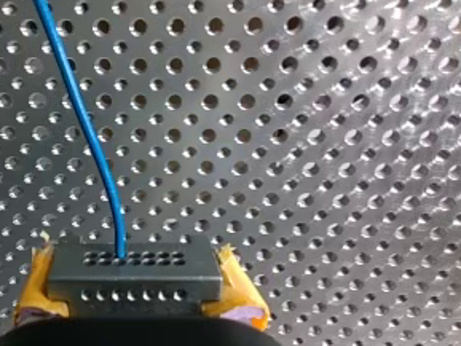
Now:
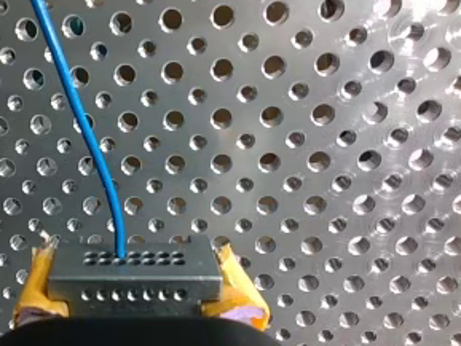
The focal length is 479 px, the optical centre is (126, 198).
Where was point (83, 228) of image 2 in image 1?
[68, 181]
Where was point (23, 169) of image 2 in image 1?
[22, 133]
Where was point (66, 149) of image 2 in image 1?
[56, 118]
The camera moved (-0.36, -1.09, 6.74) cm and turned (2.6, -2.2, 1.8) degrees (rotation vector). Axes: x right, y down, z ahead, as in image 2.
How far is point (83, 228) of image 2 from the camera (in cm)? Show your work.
In image 1: (68, 181)
Lens distortion: small
With the camera's turn undone = (68, 181) rotated by (-2.6, 2.2, -1.8) degrees = (86, 204)
Shift in y = 204 − 228 = -24 px
Pixels from centre = 204 − 198 = 6 px
Depth = (focal length × move down − pixels from centre × move ahead) / shift = (479 × (-1.09) − 6 × 6.74) / (-24) = (-522.11 − 40.44) / (-24) = -562.55 / (-24) = 23.4 cm
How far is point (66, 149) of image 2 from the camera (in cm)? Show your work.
In image 1: (56, 118)
Lens distortion: small
With the camera's turn undone = (56, 118) rotated by (-2.6, 2.2, -1.8) degrees = (73, 142)
Shift in x = 73 − 66 = 7 px, too small to triangulate
Depth by eye ≈ 22.2 cm
